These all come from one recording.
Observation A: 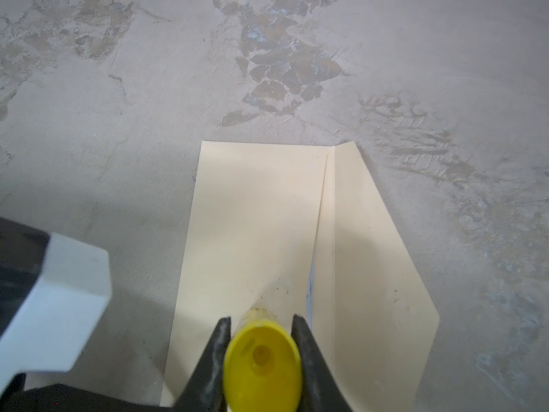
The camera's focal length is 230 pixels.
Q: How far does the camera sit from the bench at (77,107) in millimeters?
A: ~211 mm
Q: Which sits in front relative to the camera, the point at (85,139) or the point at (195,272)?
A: the point at (195,272)
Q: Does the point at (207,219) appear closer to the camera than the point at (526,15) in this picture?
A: yes
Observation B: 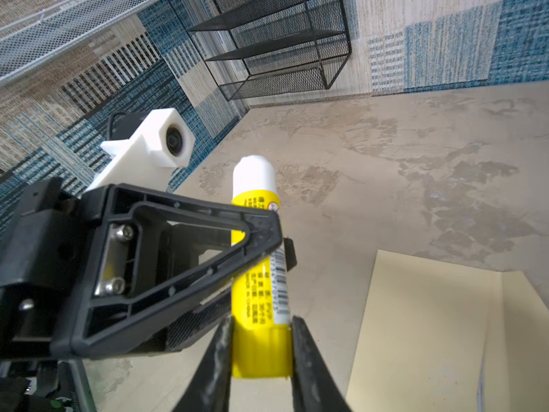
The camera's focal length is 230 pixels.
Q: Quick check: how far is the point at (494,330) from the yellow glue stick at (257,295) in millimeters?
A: ~247 mm
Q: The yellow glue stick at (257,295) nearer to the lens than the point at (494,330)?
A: yes
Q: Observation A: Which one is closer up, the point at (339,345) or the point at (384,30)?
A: the point at (339,345)
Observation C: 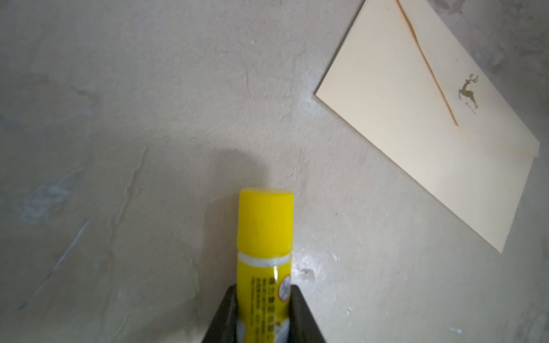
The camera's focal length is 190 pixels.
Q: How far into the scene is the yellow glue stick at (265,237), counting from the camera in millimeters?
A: ~78 mm
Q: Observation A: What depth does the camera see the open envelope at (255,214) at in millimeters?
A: ~177 mm
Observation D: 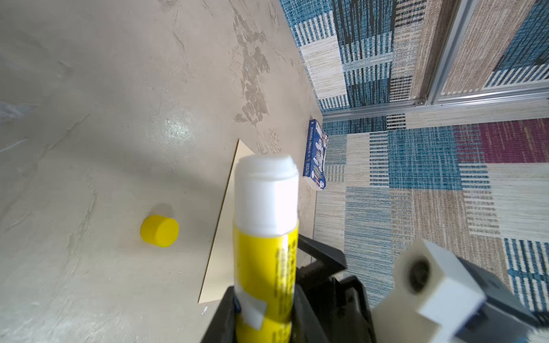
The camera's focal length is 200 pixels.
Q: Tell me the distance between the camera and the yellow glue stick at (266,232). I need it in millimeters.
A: ~66 mm
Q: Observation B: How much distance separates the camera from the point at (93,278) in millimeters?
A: ~83 mm
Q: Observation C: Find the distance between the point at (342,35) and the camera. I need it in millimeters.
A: ~124 mm
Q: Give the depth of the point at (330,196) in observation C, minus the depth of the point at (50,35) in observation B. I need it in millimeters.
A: -296 mm
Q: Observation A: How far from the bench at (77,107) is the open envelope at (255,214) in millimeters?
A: ~203 mm
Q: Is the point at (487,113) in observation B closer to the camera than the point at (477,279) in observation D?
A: no
